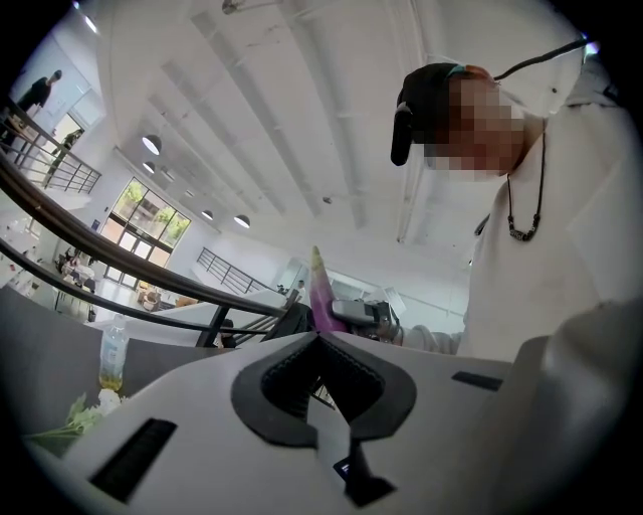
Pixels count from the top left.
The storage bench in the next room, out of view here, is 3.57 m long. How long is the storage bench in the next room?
3.57 m
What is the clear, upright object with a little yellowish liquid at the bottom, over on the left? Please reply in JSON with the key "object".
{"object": "bottle"}
Which is further off, the surface at x=255, y=155 or the surface at x=218, y=255? Answer in JSON.
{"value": "surface at x=218, y=255"}
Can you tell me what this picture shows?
A fisheye view past a gripper shows a person in a white top and dark cap leaning in on the right, inside a bright white building with railings, a high ceiling and large windows.
farther from camera: the spot seen at x=323, y=298 or the surface at x=260, y=298? Answer in JSON.
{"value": "surface at x=260, y=298"}
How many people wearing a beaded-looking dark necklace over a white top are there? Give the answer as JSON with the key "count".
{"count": 1}
Which is further into the scene, the surface at x=425, y=279 or the surface at x=261, y=187? Answer in JSON.
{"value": "surface at x=261, y=187"}
